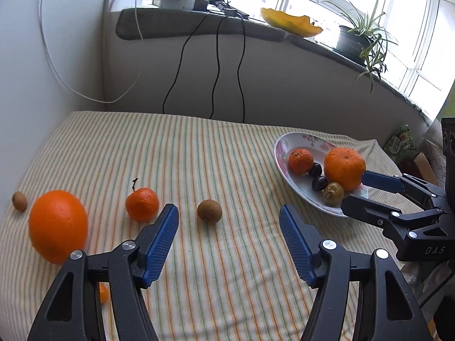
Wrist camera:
What's the distance to the small brown fruit at (209, 210) from the camera position?
approximately 0.19 m

What depth does the camera see the potted plant at?
approximately 0.41 m

Is the width of the small brown fruit at (209, 210) above 0.01 m? Yes or no?
yes

Guess how far the large orange at (343, 164) is from the lens.
approximately 0.25 m

